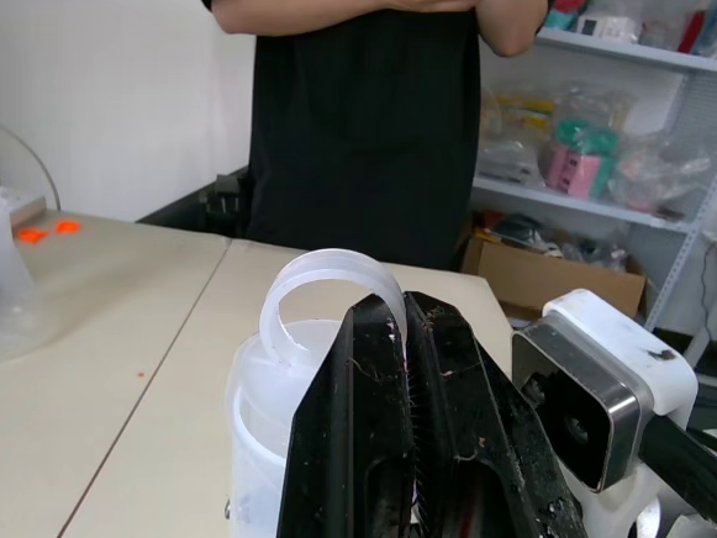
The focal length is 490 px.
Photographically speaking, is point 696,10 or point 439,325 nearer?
point 439,325

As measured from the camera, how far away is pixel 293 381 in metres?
0.099

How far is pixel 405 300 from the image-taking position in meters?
0.095

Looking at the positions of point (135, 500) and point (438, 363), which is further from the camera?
point (135, 500)

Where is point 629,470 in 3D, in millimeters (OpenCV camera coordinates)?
(77, 57, 136)

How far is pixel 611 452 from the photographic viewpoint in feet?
0.421

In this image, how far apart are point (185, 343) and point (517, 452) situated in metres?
0.452

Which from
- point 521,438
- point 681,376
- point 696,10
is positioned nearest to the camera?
point 521,438

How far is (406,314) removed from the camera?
0.300 ft

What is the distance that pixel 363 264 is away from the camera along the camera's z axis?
0.336 feet

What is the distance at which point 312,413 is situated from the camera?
0.065 meters

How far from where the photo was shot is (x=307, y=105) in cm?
72.8

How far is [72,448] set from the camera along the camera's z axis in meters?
0.336

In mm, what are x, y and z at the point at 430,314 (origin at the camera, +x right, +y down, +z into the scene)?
(12, 8, 83)

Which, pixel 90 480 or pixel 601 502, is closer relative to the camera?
pixel 601 502

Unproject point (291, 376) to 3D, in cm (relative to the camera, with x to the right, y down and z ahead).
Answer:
(-1.4, 2.2, 9.9)

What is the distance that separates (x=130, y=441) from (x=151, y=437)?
0.048 ft

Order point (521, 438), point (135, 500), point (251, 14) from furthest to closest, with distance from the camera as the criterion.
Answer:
point (251, 14) > point (135, 500) > point (521, 438)

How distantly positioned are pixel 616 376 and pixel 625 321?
2.4cm

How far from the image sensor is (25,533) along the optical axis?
0.278m

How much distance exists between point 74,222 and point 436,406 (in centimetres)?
72.5

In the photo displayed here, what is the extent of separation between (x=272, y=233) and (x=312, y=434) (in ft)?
2.459

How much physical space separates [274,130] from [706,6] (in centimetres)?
145.1
